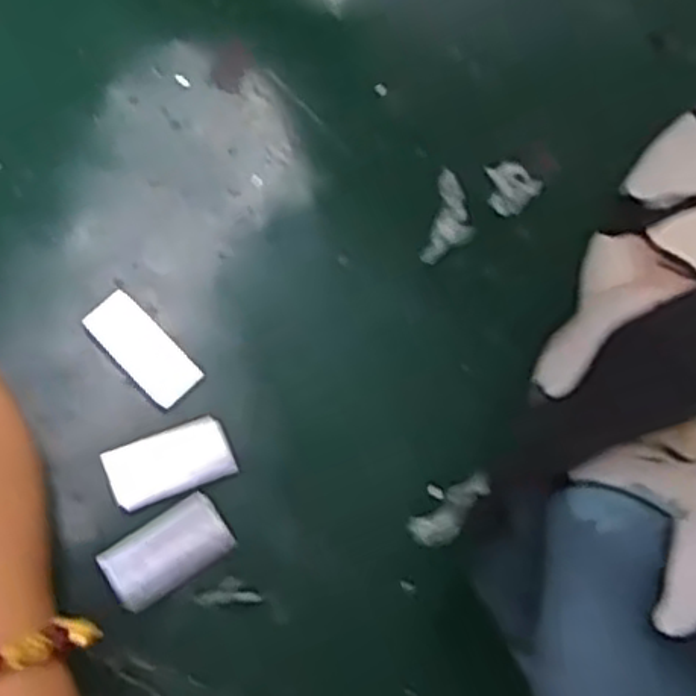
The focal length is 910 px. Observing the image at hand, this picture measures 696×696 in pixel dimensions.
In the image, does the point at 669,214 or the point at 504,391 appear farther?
the point at 504,391

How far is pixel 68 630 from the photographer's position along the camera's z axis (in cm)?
25.4

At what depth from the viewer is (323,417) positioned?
343 millimetres

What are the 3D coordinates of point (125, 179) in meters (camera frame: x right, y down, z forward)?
(-0.090, -0.068, 0.356)

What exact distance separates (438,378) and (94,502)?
136 mm

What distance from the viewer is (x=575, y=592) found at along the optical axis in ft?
0.753

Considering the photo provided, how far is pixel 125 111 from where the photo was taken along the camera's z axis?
14.29 inches

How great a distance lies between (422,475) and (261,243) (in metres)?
0.106

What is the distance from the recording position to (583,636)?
8.73 inches

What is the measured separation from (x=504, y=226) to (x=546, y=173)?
0.100ft

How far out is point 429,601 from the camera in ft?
1.087

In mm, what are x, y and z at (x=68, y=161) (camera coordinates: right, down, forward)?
(-113, -76, 352)

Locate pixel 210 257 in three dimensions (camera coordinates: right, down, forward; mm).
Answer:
(-54, -36, 352)

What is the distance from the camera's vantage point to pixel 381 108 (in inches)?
15.40

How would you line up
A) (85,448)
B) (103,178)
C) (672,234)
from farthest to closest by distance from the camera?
1. (103,178)
2. (85,448)
3. (672,234)

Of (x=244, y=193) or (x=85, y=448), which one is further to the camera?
(x=244, y=193)

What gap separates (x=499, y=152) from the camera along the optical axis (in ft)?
1.287

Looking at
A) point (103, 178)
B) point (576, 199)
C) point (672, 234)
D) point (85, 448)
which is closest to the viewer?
point (672, 234)

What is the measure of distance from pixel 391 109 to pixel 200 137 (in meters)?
0.083

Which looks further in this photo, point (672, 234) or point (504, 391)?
point (504, 391)

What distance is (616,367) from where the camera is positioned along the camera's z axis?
24.9 centimetres

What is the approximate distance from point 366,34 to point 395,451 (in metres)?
0.183

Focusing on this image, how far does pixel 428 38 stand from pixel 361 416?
0.172 m
